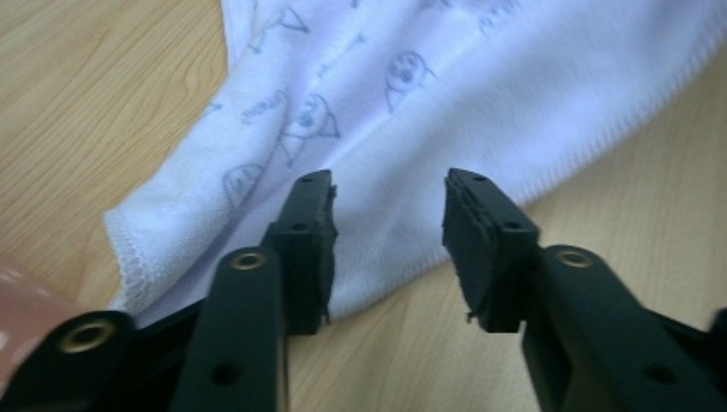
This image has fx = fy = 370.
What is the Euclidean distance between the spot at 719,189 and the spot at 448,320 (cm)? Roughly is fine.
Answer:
Looks like 14 centimetres.
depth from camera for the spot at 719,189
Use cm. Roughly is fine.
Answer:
About 16 centimetres.
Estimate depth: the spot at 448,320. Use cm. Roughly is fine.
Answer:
It's roughly 14 centimetres from the lens.
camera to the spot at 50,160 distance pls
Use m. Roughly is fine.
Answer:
0.18 metres.
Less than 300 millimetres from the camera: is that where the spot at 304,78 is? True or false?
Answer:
True.
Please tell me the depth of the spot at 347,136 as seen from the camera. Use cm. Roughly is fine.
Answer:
18 centimetres, roughly.
